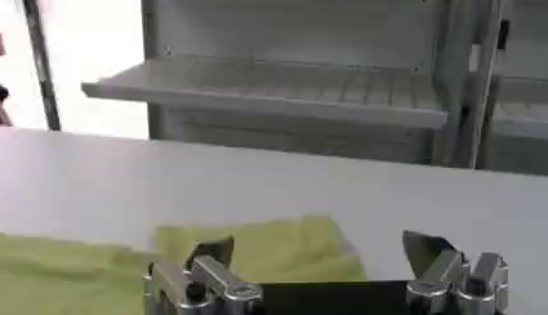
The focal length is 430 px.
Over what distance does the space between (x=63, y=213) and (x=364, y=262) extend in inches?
10.86

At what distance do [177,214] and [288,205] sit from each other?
104 millimetres

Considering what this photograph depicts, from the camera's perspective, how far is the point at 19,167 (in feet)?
1.650

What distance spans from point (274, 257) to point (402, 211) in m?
0.143

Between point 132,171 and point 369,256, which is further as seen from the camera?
point 132,171

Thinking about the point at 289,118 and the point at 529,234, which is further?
the point at 289,118

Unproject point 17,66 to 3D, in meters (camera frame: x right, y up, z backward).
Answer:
(-1.117, 0.397, -1.959)

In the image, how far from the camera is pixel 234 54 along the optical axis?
1.380 m

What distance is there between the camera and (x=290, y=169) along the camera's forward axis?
491 mm

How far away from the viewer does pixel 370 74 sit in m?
1.227

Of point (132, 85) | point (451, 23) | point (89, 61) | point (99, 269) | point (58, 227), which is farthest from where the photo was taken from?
point (89, 61)

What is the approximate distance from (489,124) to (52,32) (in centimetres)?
175.1

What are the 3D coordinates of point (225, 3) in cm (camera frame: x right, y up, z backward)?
(-14.7, 47.2, -132.4)

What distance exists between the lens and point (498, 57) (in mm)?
745

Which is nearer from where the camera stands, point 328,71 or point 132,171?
point 132,171

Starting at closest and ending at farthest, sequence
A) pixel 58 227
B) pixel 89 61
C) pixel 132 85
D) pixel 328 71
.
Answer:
pixel 58 227, pixel 132 85, pixel 328 71, pixel 89 61

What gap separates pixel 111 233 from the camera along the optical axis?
0.378 meters

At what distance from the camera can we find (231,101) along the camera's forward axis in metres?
1.039

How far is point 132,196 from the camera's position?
1.431ft

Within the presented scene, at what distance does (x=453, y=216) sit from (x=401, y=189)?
66mm

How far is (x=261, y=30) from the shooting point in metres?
1.325

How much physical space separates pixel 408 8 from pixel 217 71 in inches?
22.71

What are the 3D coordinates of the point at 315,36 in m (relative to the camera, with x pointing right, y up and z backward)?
(0.127, 0.365, -1.290)
